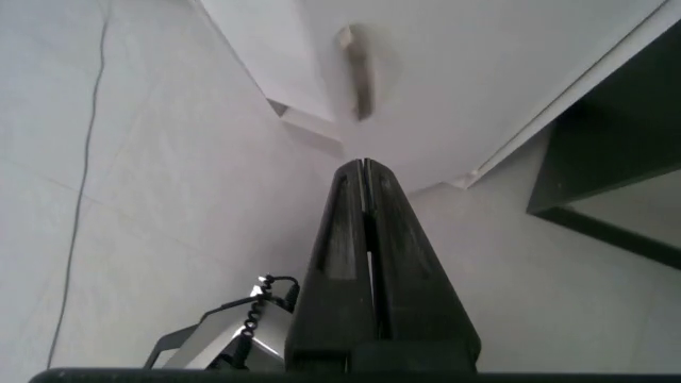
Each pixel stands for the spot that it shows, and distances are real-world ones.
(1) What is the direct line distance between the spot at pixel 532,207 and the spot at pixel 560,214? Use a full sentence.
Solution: The direct distance between the spot at pixel 532,207 and the spot at pixel 560,214 works out to 62 millimeters.
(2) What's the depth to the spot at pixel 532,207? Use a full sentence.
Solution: The spot at pixel 532,207 is at a depth of 847 millimeters.
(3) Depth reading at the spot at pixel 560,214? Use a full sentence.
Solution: The distance between the lens and the spot at pixel 560,214 is 829 millimeters.
